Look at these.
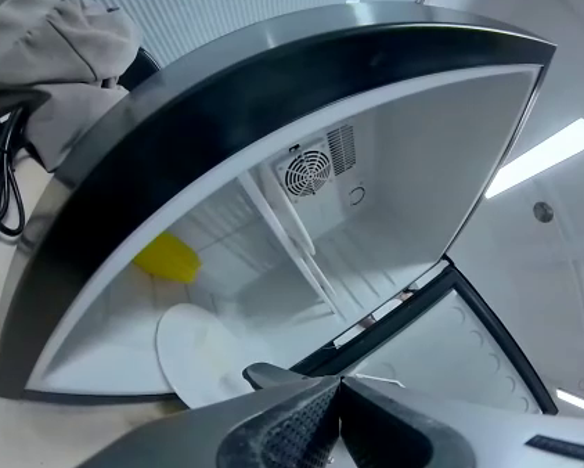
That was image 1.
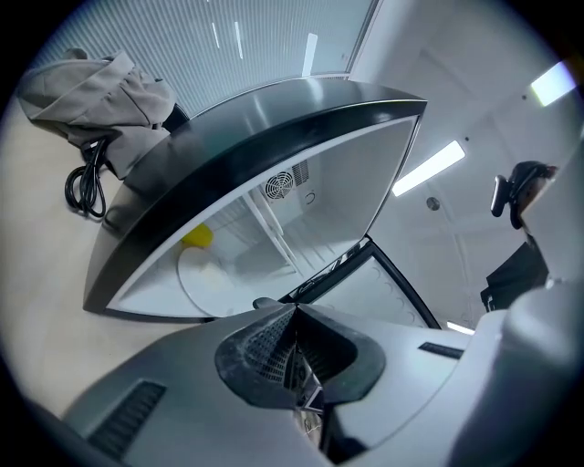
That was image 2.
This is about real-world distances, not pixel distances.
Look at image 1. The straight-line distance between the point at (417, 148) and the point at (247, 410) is 336 millimetres.
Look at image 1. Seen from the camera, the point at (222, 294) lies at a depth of 384 millimetres.
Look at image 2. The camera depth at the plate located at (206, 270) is 252 millimetres.
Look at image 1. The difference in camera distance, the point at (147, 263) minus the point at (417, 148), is -37 millimetres.
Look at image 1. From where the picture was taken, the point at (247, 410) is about 64 millimetres away.
